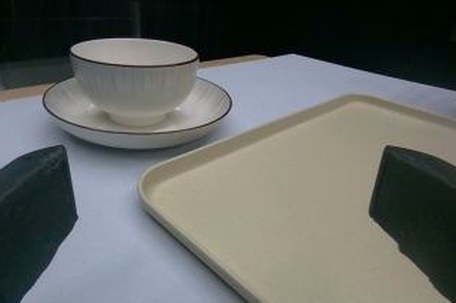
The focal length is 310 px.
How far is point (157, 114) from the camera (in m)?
0.282
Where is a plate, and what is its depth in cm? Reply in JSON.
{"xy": [104, 135], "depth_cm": 23.9}
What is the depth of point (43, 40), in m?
1.510
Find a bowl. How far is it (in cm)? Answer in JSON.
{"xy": [134, 71], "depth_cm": 24.0}
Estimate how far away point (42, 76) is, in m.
1.572
